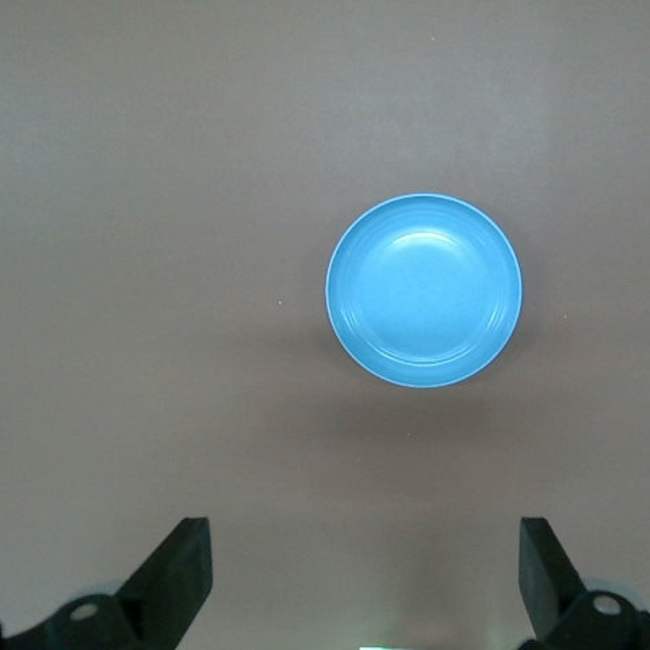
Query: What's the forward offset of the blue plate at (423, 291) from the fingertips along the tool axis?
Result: 38.8 cm.
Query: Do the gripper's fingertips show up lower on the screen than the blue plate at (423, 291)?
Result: Yes.
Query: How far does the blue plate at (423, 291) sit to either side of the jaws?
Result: 3.4 cm right.
